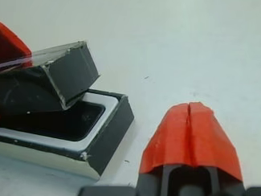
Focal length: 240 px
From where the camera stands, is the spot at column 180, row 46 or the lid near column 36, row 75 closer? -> The lid near column 36, row 75
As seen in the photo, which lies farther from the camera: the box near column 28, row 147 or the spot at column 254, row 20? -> The spot at column 254, row 20
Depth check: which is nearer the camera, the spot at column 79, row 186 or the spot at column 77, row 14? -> The spot at column 79, row 186
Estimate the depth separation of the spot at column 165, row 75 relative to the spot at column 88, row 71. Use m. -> Roughly 0.044 metres
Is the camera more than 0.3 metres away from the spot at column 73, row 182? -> No
